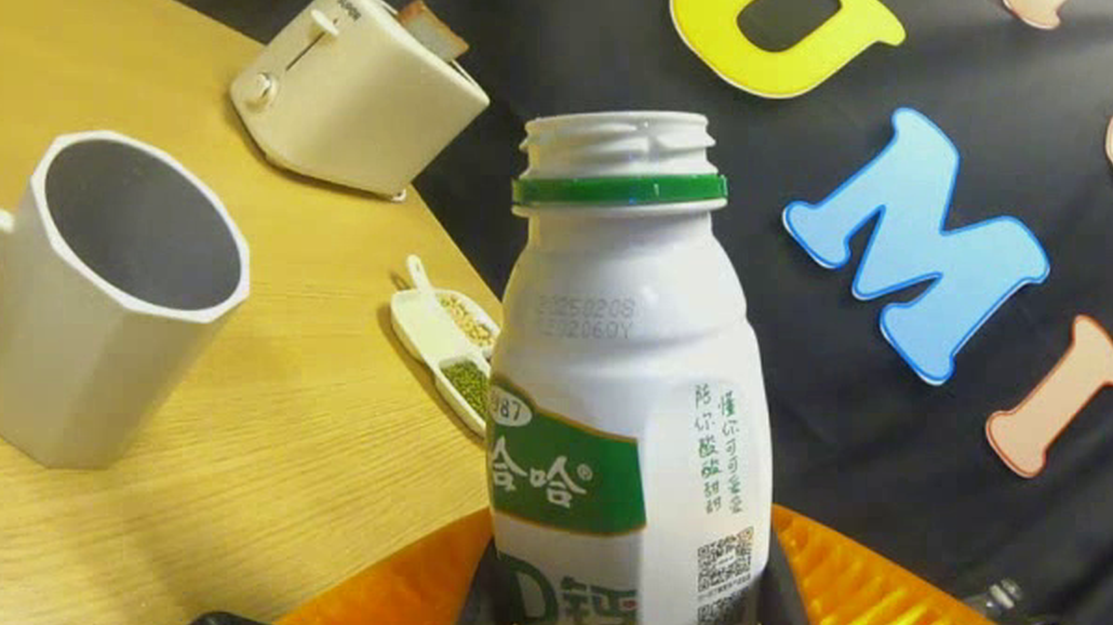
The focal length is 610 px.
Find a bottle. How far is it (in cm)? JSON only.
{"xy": [622, 436], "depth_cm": 9.4}
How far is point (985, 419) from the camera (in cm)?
78.6
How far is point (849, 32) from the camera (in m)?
0.826
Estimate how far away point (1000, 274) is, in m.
0.793
